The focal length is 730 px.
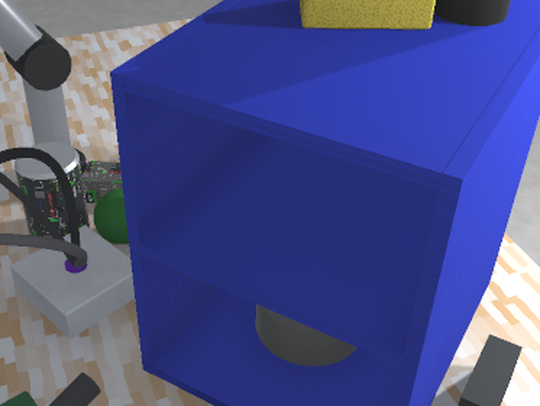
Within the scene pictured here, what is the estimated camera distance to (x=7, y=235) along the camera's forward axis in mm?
673

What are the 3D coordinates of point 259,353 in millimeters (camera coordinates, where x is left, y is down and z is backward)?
(11, 151, -734)

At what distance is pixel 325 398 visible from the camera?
693 mm

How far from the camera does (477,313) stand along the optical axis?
0.81 meters

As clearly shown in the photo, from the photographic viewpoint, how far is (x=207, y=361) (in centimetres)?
72.2

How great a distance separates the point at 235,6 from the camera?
0.63m

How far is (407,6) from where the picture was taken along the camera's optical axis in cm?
58.3

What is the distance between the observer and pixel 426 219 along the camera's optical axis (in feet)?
2.16

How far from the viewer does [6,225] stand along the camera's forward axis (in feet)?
2.94

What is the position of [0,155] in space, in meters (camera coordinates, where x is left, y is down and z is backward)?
(0.232, -0.041, -0.615)

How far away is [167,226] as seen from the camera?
637 millimetres
